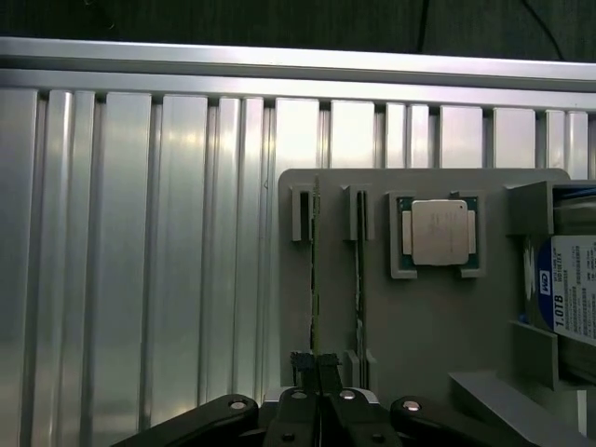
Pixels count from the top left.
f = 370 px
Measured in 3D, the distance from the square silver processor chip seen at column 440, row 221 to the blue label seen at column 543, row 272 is 7.1cm.
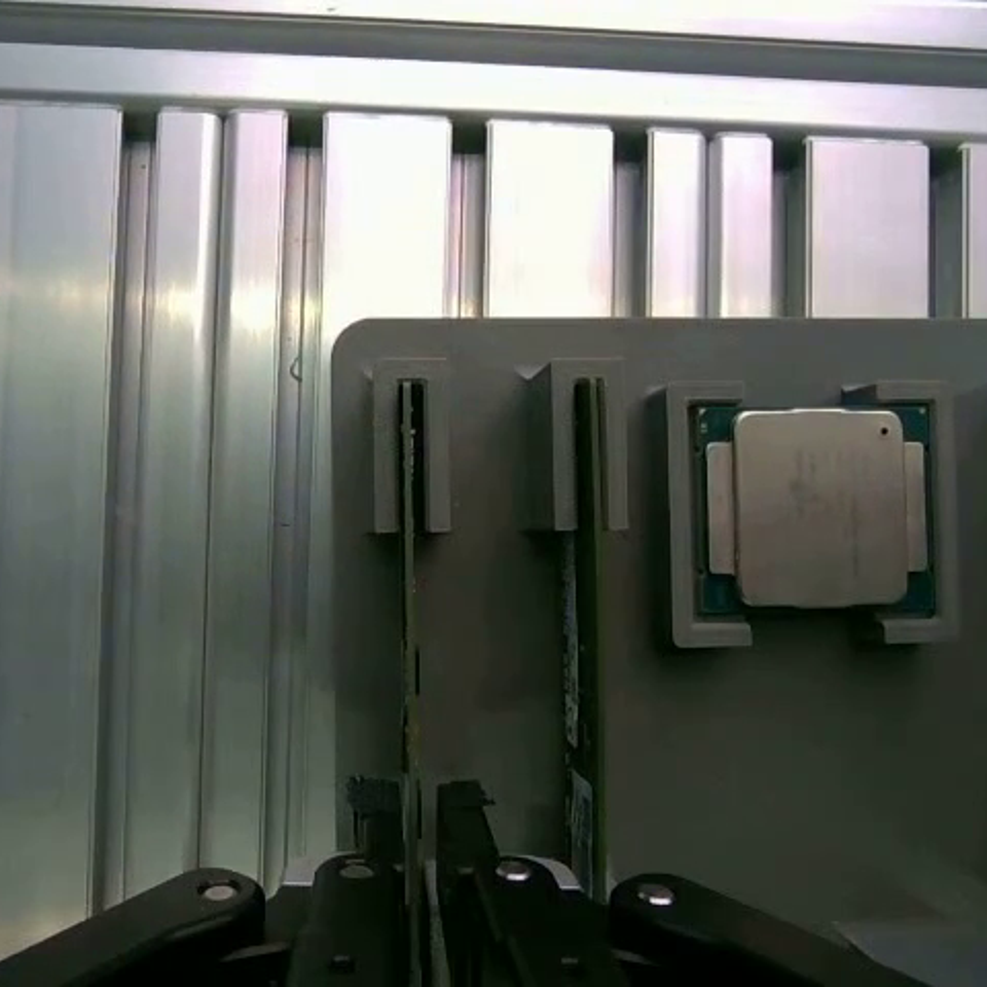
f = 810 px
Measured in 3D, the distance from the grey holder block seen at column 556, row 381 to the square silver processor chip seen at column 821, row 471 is 6.3cm.
